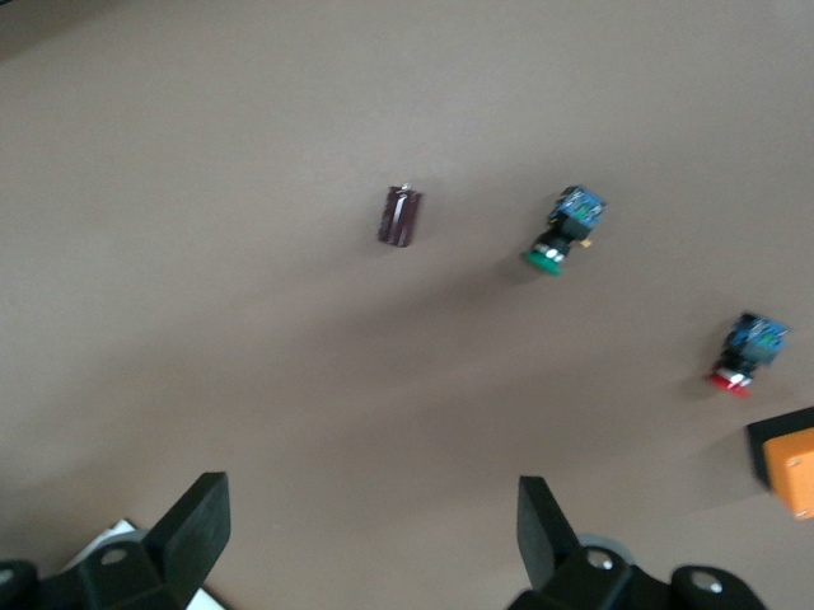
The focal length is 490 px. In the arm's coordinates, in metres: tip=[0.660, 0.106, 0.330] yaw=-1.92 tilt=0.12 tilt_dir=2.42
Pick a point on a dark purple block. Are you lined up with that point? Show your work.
Dark purple block: at (400, 215)
Where the gripper would land: (410, 290)
Error right in the image ≈ -0.008 m
Error up in the image ≈ 0.075 m
Image right, in the arm's axes = (cos(yaw), sin(yaw)) = (cos(-1.92), sin(-1.92)) = (-0.342, -0.940)
Image up, in the arm's axes = (-sin(yaw), cos(yaw)) = (0.940, -0.342)
Move = error right × image right + error up × image up = -0.008 × (-0.342, -0.940) + 0.075 × (0.940, -0.342) = (0.073, -0.018) m
Goal = tip + move = (0.660, 0.106) + (0.073, -0.018) = (0.733, 0.088) m
Length of the move = √(0.073² + (-0.018)²) = 0.075 m
Lined up (within 0.02 m)? 0.075 ≥ 0.02, so no
